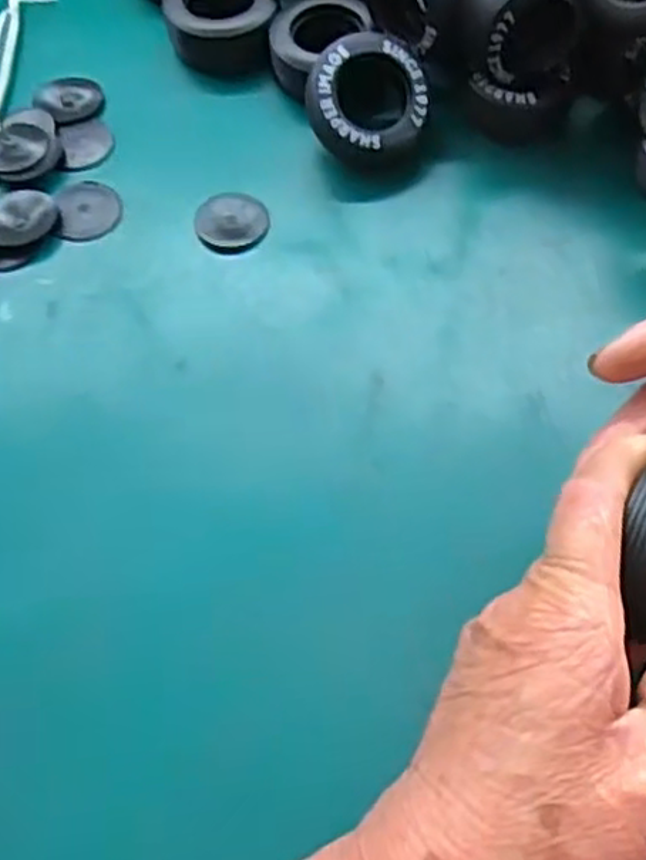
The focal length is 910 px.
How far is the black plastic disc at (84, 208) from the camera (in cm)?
36.2
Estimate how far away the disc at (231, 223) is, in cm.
36.1
